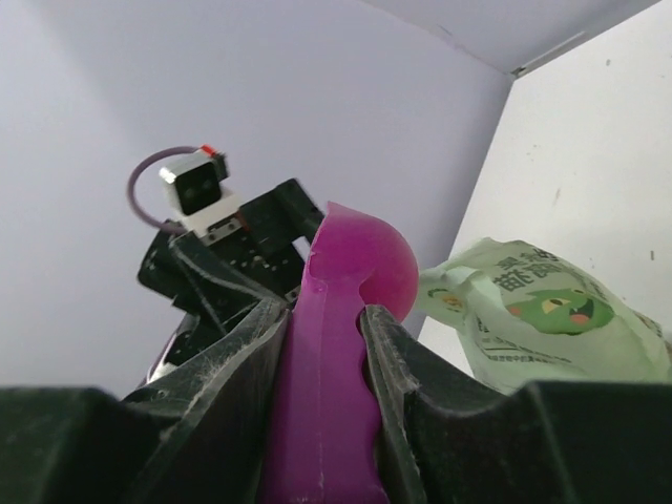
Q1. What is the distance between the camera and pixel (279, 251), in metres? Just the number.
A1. 0.40

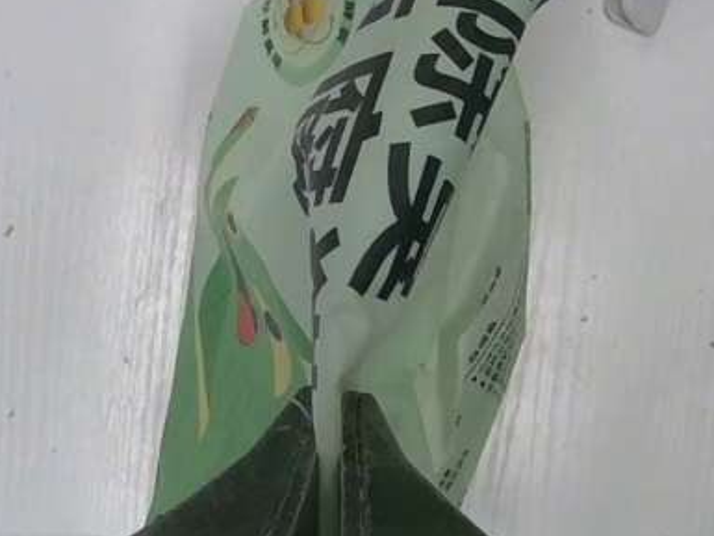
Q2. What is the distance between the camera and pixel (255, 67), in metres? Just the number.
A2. 0.21

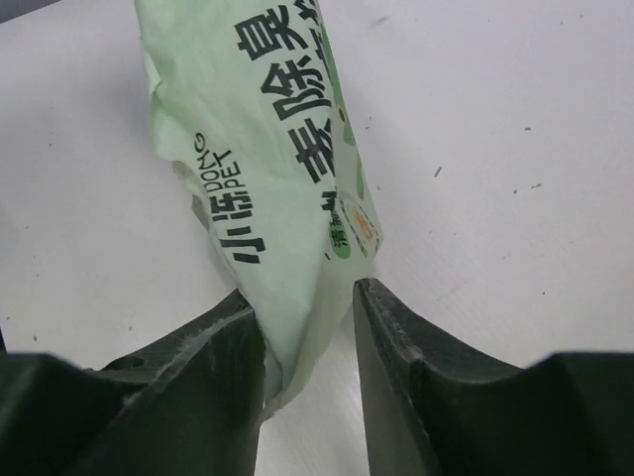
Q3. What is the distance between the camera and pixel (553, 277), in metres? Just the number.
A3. 0.30

